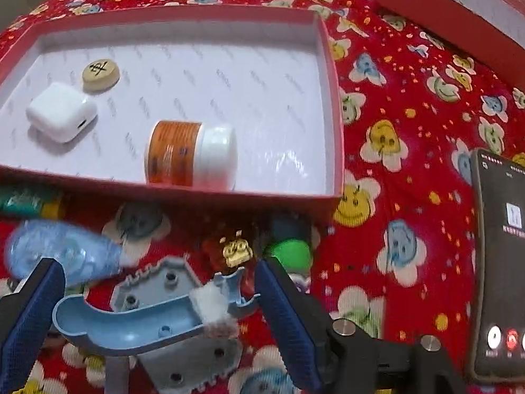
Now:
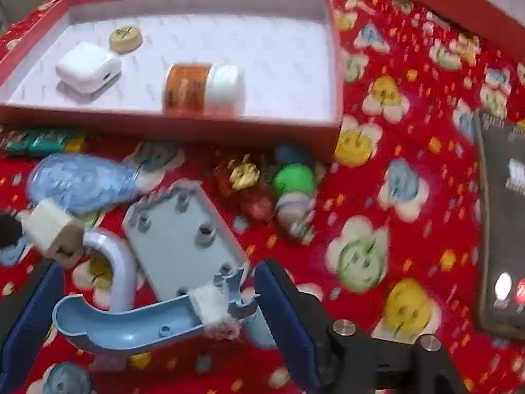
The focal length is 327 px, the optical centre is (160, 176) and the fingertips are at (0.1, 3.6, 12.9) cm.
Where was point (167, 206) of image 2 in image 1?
[155, 282]
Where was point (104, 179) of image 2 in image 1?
[86, 253]
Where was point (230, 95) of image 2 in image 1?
[221, 163]
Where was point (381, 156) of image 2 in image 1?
[379, 216]
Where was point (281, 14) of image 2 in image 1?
[269, 44]
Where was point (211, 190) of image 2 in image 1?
[201, 265]
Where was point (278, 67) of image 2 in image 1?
[270, 113]
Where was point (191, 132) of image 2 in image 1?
[178, 200]
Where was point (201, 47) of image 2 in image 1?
[183, 87]
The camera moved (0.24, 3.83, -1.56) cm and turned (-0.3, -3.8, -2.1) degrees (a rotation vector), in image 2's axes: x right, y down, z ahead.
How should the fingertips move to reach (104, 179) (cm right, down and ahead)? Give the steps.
Same point in image 1: (86, 253)
Lens distortion: small
Without the rotation = (86, 253) rotated by (0.3, 3.8, 2.1) degrees = (106, 248)
Parallax in y = 248 − 179 = 69 px
Pixels from centre = 248 − 176 = 72 px
Depth = (focal length × move down − pixels from centre × move ahead) / parallax = (327 × 3.83 − 72 × (-1.56)) / 69 = (1252.41 − (-112.32)) / 69 = 1364.73 / 69 = 19.8 cm
Right of the camera = (x − centre x) × depth / focal length = (104 − 160) × 19.8 / 327 = -3.4 cm
Down from the camera = (y − centre y) × depth / focal length = (179 − 176) × 19.8 / 327 = 0.2 cm
Offset = (right, down, depth) − fingertips = (-3.4, 0.2, 19.8) − (0.1, 3.6, 12.9) = (-3.5, -3.4, 6.9) cm
Between the fingers? no
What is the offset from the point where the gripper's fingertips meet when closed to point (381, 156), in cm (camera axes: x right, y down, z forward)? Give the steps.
Same point in image 1: (379, 216)
Lens distortion: too large to triangulate
Depth ≈ 16.2 cm
Right of the camera ≈ 13.2 cm
Down from the camera ≈ -1.2 cm
Offset = (right, down, depth) − fingertips = (13.2, -1.2, 16.2) − (0.1, 3.6, 12.9) = (13.1, -4.8, 3.3) cm
Between the fingers? no
